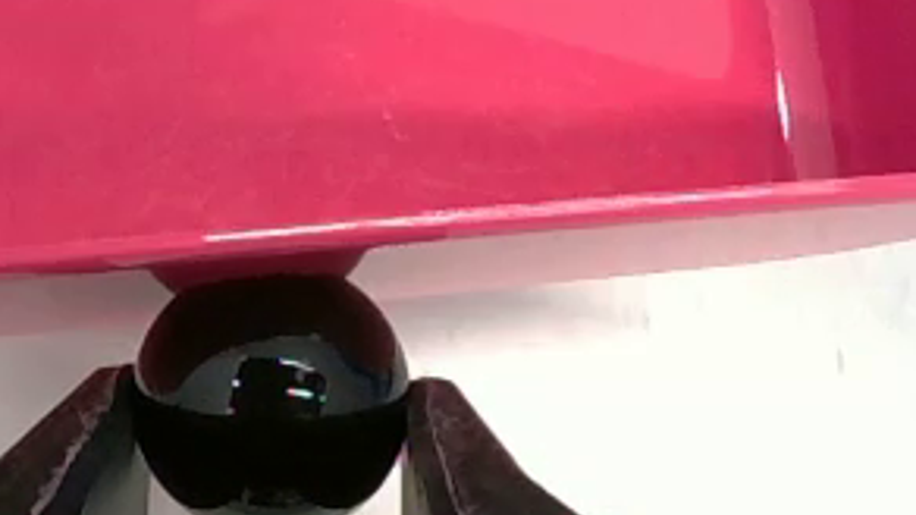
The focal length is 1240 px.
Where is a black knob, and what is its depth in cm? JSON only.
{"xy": [271, 378], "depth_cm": 13.3}
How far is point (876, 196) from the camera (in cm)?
12.6
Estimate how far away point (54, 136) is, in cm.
16.1
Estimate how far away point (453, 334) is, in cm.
23.4
